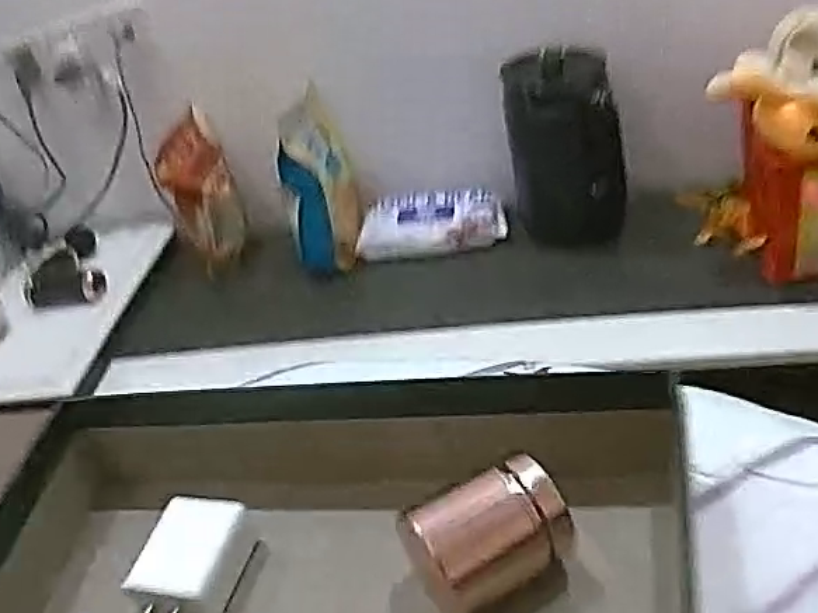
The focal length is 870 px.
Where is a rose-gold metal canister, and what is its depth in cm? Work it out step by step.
Location: (483, 536)
Edges: (419, 573), (563, 497)
Span in pixels = sqrt((563 - 419)^2 + (573 - 497)^2) = 163 px
Real span: about 5.7 cm
Depth = focal length * real span / span in pixels = 870 * 5.7 / 163 = 30.4 cm
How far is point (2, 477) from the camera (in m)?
1.149
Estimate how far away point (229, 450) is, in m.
0.382
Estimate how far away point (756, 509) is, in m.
0.326
